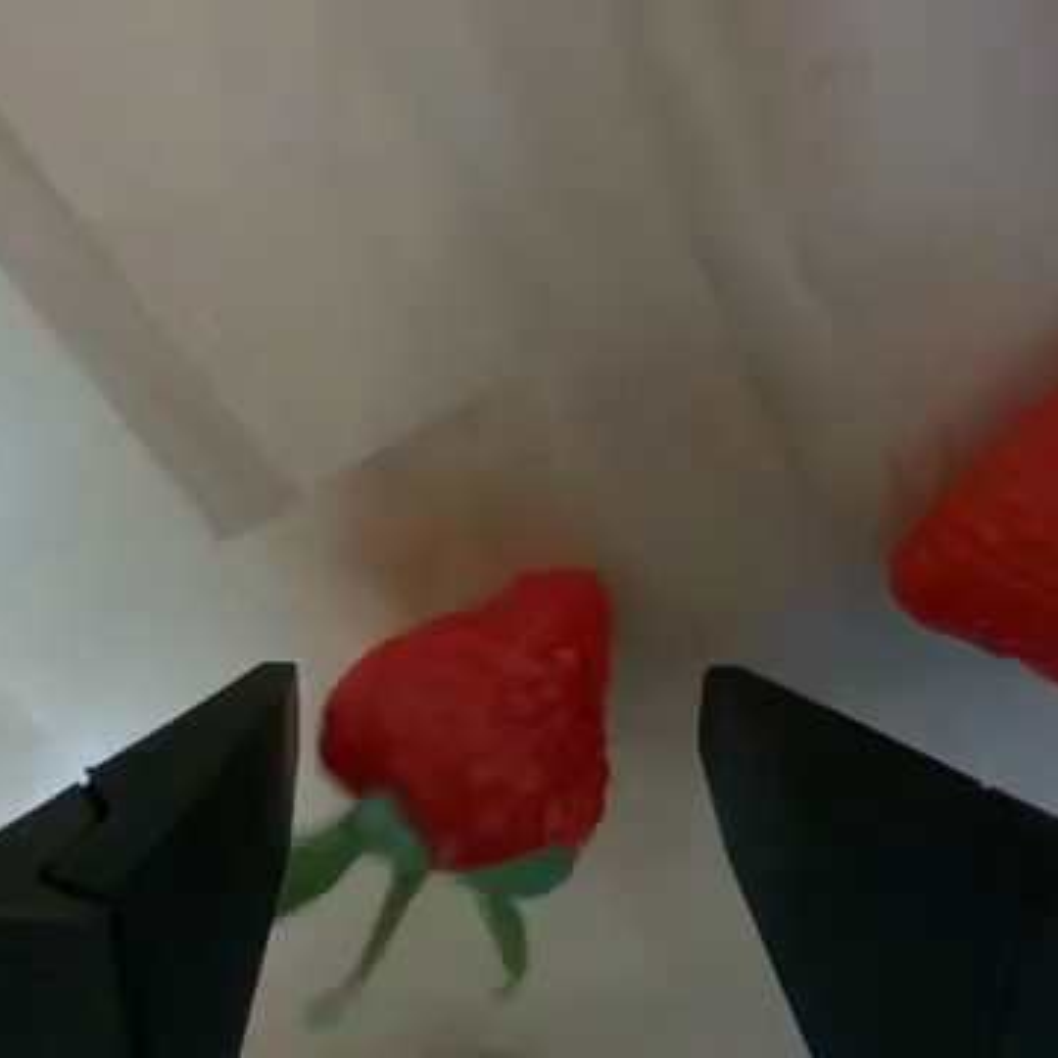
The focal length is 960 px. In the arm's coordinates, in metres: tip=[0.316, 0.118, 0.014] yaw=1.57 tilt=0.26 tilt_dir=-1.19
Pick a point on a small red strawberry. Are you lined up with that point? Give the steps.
Small red strawberry: pixel (462, 715)
Going straight down, the gripper lands at: (504, 703)
Offset right in the image ≈ -0.002 m
Offset up in the image ≈ 0.008 m
Image right, in the arm's axes = (cos(yaw), sin(yaw)) = (cos(1.57), sin(1.57)) = (0.001, 1.000)
Image up, in the arm's axes = (-sin(yaw), cos(yaw)) = (-1.000, 0.001)
Move = offset right · image right + offset up · image up = -0.002 · (0.001, 1.000) + 0.008 · (-1.000, 0.001) = (-0.008, -0.002) m
Target = tip + move = (0.316, 0.118) + (-0.008, -0.002) = (0.308, 0.116) m
Distance to move = √((-0.008)² + (-0.002)²) = 0.008 m
Lined up (within 0.02 m)? 0.008 < 0.02, so yes
